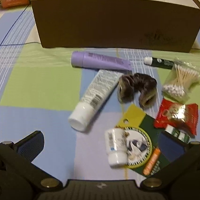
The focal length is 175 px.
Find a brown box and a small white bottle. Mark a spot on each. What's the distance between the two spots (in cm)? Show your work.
Brown box: at (119, 17), depth ~ 30.4 cm
Small white bottle: at (116, 147), depth ~ 21.1 cm
Difference across the image ~ 20.6 cm
Depth difference = 30.4 - 21.1 = 9.3 cm
Straight-line distance = sqrt(difference across the image**2 + depth difference**2) = sqrt(20.6**2 + 9.3**2) = 22.6 cm
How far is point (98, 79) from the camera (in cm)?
29.6
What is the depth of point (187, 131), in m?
0.24
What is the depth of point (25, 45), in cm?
37.0
